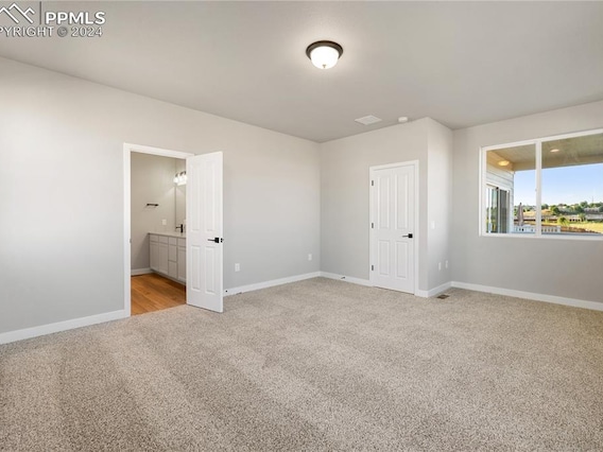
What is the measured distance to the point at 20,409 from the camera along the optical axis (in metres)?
1.97

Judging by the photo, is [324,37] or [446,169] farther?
[446,169]

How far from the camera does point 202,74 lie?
3.27 metres

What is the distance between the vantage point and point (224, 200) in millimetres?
4772

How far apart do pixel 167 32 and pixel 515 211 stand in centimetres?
524

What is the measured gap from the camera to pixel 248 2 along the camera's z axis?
2.17 metres

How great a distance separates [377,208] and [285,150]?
6.65ft

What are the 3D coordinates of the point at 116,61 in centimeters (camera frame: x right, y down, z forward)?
(-182, -163, 301)

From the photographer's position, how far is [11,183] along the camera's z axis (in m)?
3.03

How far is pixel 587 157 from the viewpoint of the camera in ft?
13.3

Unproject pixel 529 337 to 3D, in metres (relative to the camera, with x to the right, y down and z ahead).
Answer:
(2.34, 1.15, 2.97)

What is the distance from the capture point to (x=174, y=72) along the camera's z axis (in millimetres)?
3229

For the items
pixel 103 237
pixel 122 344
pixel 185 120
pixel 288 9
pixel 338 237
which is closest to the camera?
pixel 288 9

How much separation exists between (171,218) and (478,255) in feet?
21.0

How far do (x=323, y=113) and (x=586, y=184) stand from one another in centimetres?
386

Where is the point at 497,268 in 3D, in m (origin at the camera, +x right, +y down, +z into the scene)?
(3.16, 0.69, 4.69)

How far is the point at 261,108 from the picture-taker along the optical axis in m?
4.26

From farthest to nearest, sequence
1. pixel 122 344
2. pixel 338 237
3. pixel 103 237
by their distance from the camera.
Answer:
1. pixel 338 237
2. pixel 103 237
3. pixel 122 344

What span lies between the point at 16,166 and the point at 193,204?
71.3 inches

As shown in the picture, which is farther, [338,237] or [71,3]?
[338,237]

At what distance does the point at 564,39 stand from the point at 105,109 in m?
4.69

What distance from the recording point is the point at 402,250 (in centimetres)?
487

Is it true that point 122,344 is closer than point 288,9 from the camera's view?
No
